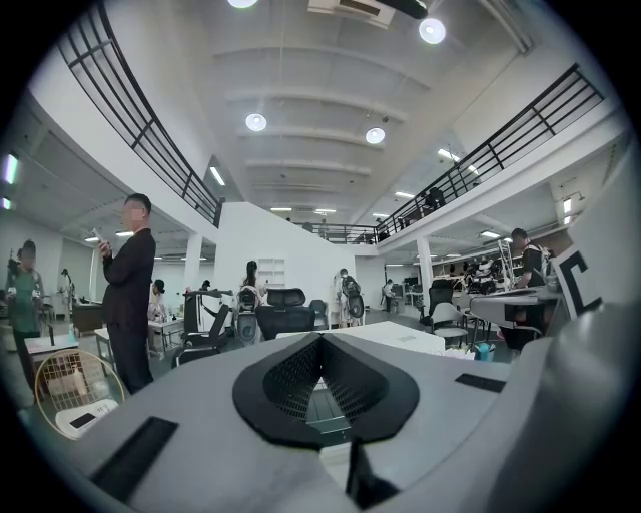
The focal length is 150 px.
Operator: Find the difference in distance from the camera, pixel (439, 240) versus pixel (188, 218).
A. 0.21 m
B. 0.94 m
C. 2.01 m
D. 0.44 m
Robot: C
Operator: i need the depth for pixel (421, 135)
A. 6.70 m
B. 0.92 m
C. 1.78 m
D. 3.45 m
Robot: D
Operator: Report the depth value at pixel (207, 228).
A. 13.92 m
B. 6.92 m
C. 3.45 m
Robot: C
